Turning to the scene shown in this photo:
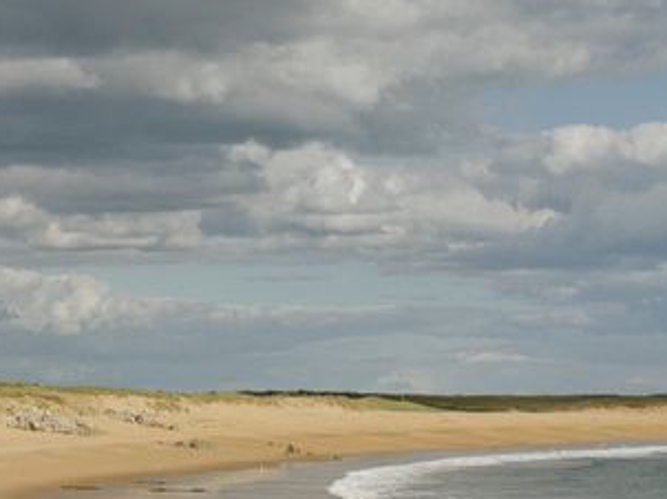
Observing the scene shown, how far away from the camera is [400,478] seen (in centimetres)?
7376

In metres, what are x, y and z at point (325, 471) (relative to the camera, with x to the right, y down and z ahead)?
(-0.40, 11.60, 78.62)

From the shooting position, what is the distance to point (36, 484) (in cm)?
6301

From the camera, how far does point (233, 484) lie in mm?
66742

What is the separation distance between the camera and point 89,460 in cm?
7873

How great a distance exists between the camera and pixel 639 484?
238 ft

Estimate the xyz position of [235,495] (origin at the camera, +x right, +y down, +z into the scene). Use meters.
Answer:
(-3.92, 9.85, 60.32)

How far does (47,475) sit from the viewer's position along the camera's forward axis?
67.9m

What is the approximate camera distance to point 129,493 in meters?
60.4

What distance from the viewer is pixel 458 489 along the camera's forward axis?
6626 centimetres

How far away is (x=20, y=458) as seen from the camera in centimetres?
7545

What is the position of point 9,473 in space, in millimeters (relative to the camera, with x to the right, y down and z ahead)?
(-14300, 9927, 67037)
